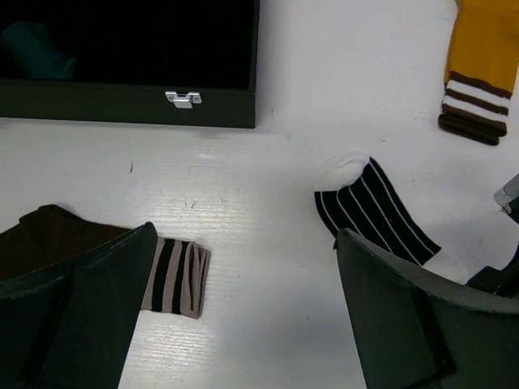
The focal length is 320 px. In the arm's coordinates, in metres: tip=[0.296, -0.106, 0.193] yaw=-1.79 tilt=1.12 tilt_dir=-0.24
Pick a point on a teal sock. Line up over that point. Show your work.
Teal sock: at (32, 49)
Going straight down, the gripper lands at: (244, 254)
Error right in the picture ≈ -0.216 m
Error up in the picture ≈ 0.195 m
Picture right, in the arm's axes = (cos(yaw), sin(yaw)) = (cos(-1.79), sin(-1.79)) = (-0.217, -0.976)
Picture up, in the arm's axes = (-sin(yaw), cos(yaw)) = (0.976, -0.217)
Move = error right × picture right + error up × picture up = -0.216 × (-0.217, -0.976) + 0.195 × (0.976, -0.217) = (0.237, 0.169) m
Target = tip + move = (0.296, -0.106) + (0.237, 0.169) = (0.533, 0.063) m
Distance to move = √(0.237² + 0.169²) = 0.291 m
Lined up already (within 0.02 m)? 0.291 ≥ 0.02, so no
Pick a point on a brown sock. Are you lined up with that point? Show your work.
Brown sock: at (174, 288)
Going straight down, the gripper lands at: (244, 254)
Error right in the picture ≈ -0.068 m
Error up in the picture ≈ -0.034 m
Picture right, in the arm's axes = (cos(yaw), sin(yaw)) = (cos(-1.79), sin(-1.79)) = (-0.217, -0.976)
Picture up, in the arm's axes = (-sin(yaw), cos(yaw)) = (0.976, -0.217)
Move = error right × picture right + error up × picture up = -0.068 × (-0.217, -0.976) + (-0.034) × (0.976, -0.217) = (-0.018, 0.074) m
Target = tip + move = (0.296, -0.106) + (-0.018, 0.074) = (0.278, -0.032) m
Distance to move = √((-0.018)² + 0.074²) = 0.076 m
Lined up (within 0.02 m)? 0.076 ≥ 0.02, so no
